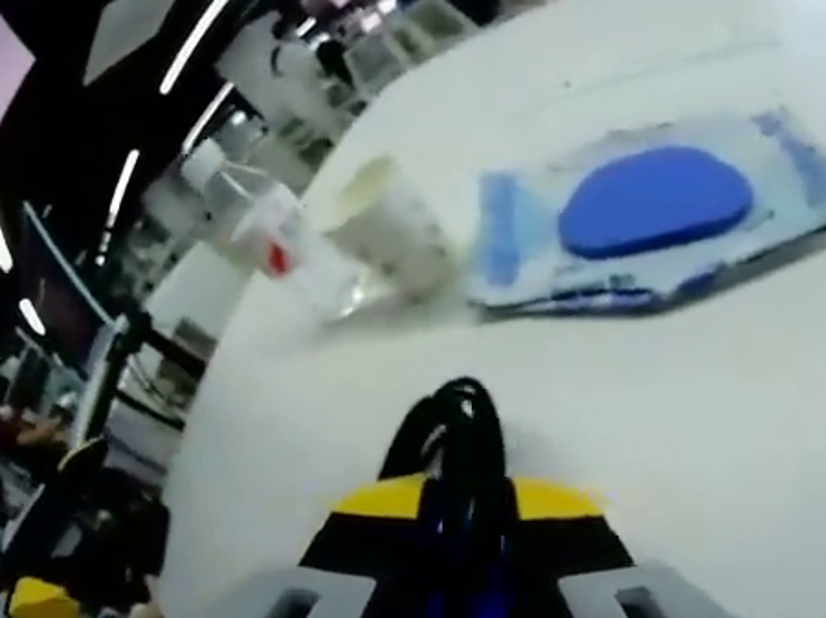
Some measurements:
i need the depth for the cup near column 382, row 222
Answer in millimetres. Depth: 213 millimetres.
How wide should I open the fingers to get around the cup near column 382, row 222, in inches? Approximately 2.1 inches.
